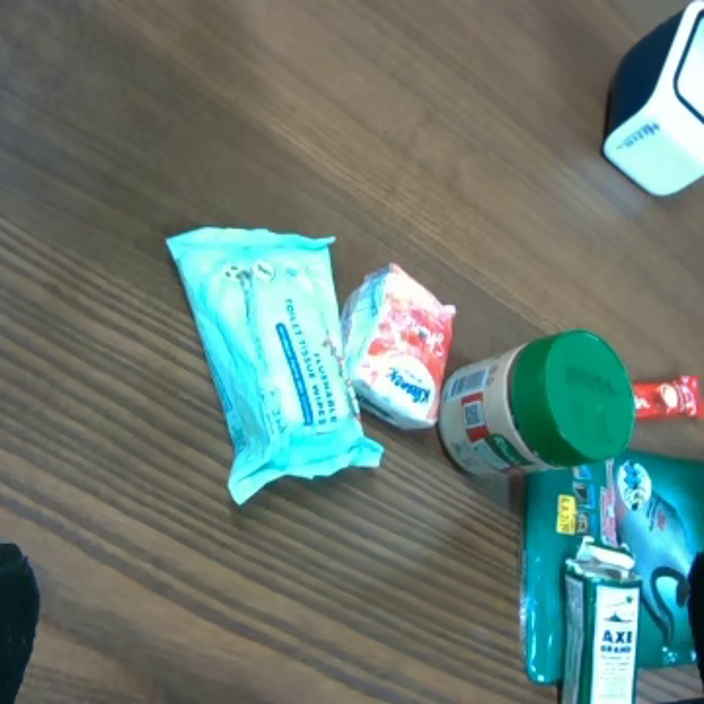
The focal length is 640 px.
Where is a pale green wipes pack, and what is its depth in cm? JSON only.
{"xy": [257, 272], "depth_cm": 29.2}
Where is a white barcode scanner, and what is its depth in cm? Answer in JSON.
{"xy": [683, 75], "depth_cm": 48.5}
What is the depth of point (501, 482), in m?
0.376
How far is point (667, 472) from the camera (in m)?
0.433
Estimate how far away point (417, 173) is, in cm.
40.5
